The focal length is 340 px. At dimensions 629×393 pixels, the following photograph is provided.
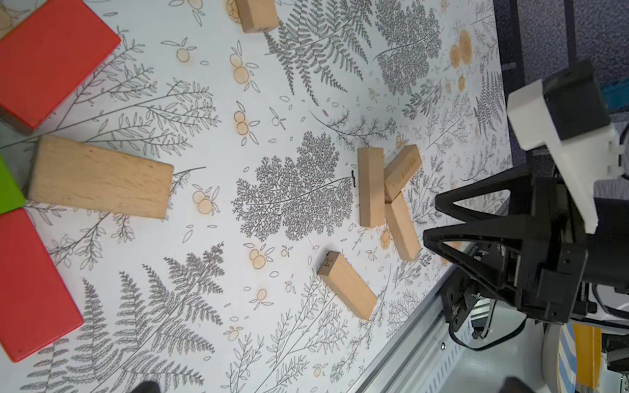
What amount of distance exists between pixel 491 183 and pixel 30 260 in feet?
0.982

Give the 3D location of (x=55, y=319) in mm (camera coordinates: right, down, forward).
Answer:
(-118, 53, 159)

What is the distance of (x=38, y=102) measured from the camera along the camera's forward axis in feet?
0.511

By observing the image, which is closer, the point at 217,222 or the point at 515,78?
the point at 217,222

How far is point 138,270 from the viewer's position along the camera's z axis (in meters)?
0.209

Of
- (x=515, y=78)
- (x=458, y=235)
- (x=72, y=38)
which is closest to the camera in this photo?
(x=72, y=38)

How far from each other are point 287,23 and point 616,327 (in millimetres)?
491

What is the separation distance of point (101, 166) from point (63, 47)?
5.3cm

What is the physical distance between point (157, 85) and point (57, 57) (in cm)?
6.0

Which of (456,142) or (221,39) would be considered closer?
(221,39)

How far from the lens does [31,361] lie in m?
0.176

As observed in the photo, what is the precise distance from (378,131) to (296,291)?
18.3cm

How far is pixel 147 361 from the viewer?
21.3 cm

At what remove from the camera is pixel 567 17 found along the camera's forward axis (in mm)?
585

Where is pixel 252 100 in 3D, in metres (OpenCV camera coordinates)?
(-0.046, -0.068, 0.263)

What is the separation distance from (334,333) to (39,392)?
217mm

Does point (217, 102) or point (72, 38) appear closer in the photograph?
point (72, 38)

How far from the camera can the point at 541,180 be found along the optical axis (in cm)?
25.7

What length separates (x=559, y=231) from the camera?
0.225 meters

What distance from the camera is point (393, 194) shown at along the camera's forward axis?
0.364 m

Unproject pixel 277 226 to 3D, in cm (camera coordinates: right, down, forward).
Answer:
(-2.9, 2.3, 27.8)

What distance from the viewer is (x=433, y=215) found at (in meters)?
0.448

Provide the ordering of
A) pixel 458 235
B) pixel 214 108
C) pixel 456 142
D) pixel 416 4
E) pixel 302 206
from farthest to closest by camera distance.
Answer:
1. pixel 456 142
2. pixel 416 4
3. pixel 302 206
4. pixel 458 235
5. pixel 214 108
